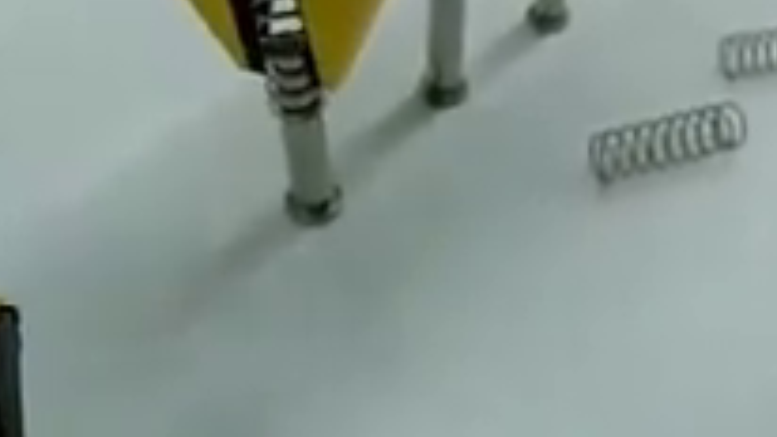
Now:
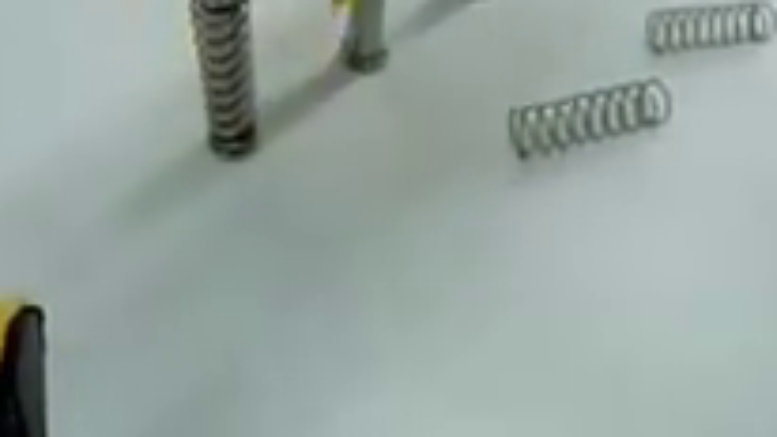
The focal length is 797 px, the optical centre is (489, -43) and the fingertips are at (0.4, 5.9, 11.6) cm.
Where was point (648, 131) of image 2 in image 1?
[724, 153]
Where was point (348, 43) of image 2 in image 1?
[428, 77]
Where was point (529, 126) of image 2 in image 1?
[610, 151]
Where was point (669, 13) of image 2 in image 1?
[740, 37]
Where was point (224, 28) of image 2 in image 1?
[295, 81]
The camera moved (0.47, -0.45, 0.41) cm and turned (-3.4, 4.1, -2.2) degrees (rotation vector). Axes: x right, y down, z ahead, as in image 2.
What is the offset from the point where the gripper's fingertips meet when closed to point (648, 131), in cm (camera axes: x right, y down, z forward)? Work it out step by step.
In image 1: (724, 153)
Lens distortion: too large to triangulate
Depth ≈ 25.5 cm
Right of the camera ≈ 5.3 cm
Down from the camera ≈ 5.7 cm
Offset = (right, down, depth) - fingertips = (5.3, 5.7, 25.5) - (0.4, 5.9, 11.6) = (4.9, -0.2, 13.9) cm
Is that point where the fingertips would close? no
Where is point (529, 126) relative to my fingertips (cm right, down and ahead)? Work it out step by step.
In image 1: (610, 151)
Lens distortion: too large to triangulate
Depth ≈ 24.1 cm
Right of the camera = (x - centre x) · depth / focal length = (529 - 489) · 24.1 / 797 = 1.2 cm
Down from the camera = (y - centre y) · depth / focal length = (126 - (-43)) · 24.1 / 797 = 5.1 cm
Offset = (right, down, depth) - fingertips = (1.2, 5.1, 24.1) - (0.4, 5.9, 11.6) = (0.8, -0.8, 12.5) cm
Is that point where the fingertips would close? no
